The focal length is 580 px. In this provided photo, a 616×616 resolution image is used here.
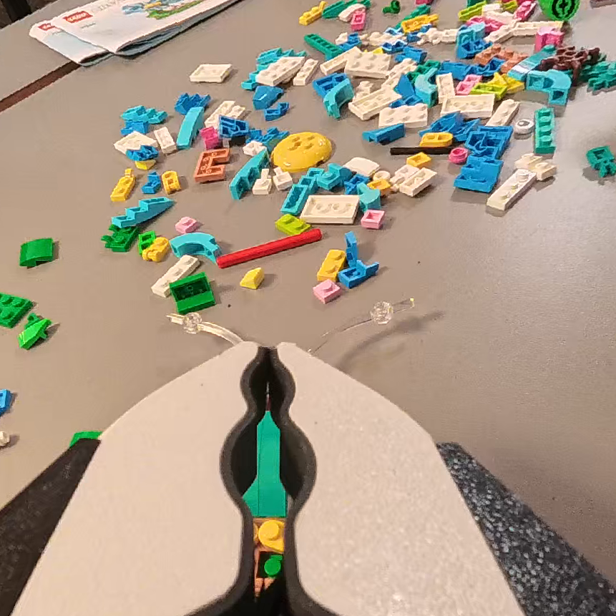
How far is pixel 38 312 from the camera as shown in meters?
0.261

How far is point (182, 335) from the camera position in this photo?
23.5 centimetres

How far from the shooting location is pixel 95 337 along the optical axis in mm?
242

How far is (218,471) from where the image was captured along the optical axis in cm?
8.5

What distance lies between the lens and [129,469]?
85 millimetres

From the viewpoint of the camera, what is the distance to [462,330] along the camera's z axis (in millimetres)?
213

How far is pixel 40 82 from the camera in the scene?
465 mm

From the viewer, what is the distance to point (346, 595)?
0.067 metres

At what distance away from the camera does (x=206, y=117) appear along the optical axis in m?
0.369
